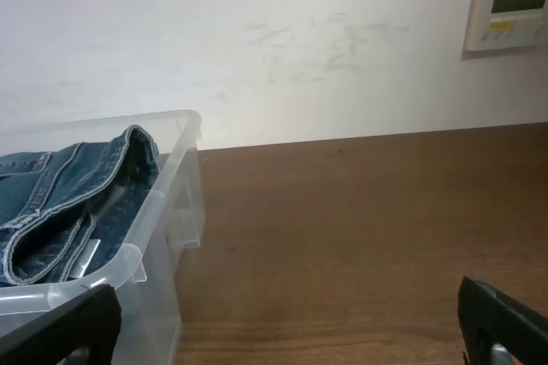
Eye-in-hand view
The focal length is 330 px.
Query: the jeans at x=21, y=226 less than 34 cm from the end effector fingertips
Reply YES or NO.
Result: YES
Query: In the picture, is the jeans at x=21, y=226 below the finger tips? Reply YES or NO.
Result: NO
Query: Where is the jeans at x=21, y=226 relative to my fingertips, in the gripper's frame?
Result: left: 15.1 cm, down: 3.4 cm, forward: 9.2 cm
